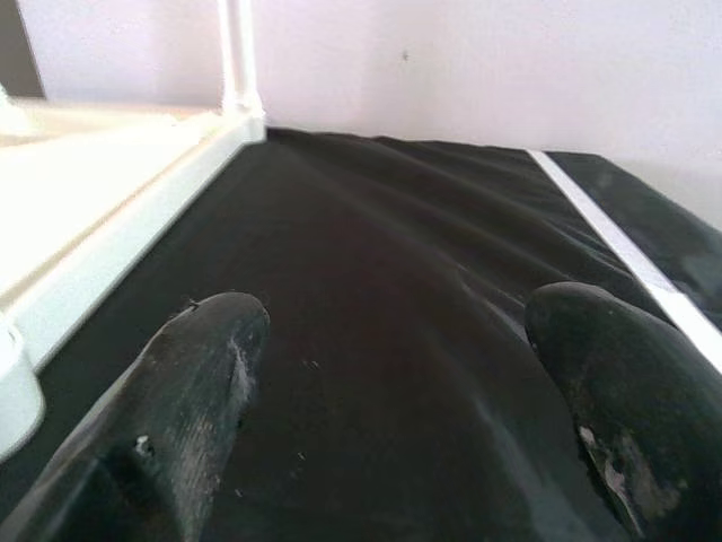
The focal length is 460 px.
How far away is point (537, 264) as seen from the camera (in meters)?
0.328

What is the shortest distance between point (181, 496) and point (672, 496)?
0.218 feet

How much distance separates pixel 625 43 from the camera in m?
0.526

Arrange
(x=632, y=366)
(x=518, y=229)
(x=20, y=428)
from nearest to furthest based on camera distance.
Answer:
1. (x=632, y=366)
2. (x=20, y=428)
3. (x=518, y=229)

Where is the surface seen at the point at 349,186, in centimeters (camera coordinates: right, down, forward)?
(-1.0, -7.1, 44.2)

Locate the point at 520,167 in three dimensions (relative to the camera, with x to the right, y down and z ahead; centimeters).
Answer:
(18.5, -10.6, 52.3)

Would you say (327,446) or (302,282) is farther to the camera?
(302,282)

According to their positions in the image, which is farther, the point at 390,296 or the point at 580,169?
the point at 580,169

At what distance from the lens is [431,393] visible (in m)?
0.210

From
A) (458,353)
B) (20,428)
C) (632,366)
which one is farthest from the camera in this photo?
(458,353)

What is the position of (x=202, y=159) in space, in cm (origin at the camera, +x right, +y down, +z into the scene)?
(-14.5, -9.3, 42.3)

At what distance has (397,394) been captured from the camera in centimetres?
20.9

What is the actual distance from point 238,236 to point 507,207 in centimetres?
23.0

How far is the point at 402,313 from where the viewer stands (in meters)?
0.264

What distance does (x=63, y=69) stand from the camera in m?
0.619

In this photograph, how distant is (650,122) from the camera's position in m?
0.554

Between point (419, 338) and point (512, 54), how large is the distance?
17.53 inches

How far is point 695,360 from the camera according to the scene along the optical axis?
0.065m

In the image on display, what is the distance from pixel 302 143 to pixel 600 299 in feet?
1.623

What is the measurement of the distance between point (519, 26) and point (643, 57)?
14.7 cm

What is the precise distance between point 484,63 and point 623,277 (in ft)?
1.132

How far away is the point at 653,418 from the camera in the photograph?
0.213ft

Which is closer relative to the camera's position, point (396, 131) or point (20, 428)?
point (20, 428)
